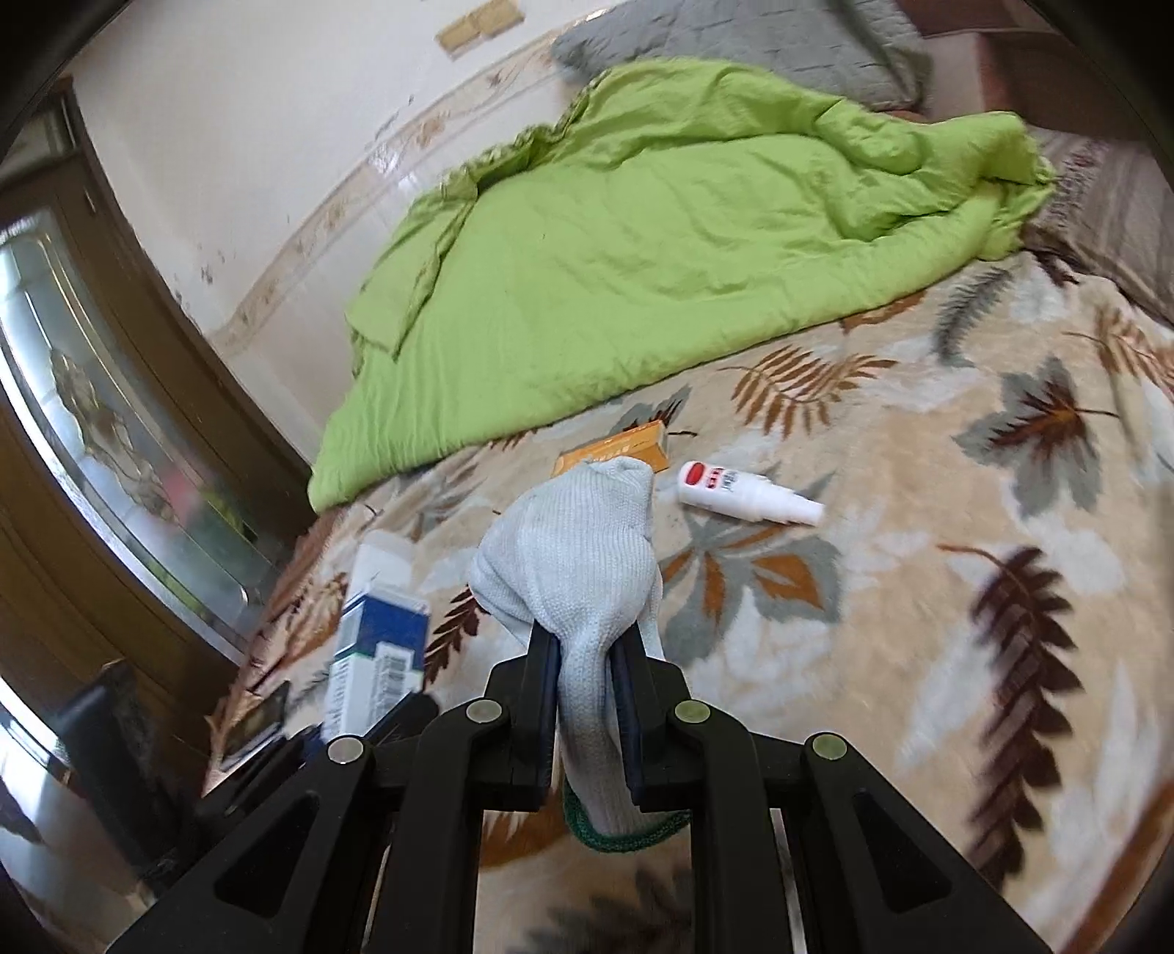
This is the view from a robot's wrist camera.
**Question:** Determine the physical width of the white spray bottle. Use a full sentence.
**Answer:** The breadth of the white spray bottle is about 2.9 centimeters.

**Question:** Which of the two, the grey knit glove or the white spray bottle, is further from the camera? Use a full sentence.
**Answer:** Depth comparison of the grey knit glove and the white spray bottle: the farther is the white spray bottle.

**Question:** How far is the white spray bottle at (742,492) located from the leaf-pattern blanket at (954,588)? Use a full sentence.
**Answer:** The real-world distance between the white spray bottle and the leaf-pattern blanket is approximately 14.0 centimeters.

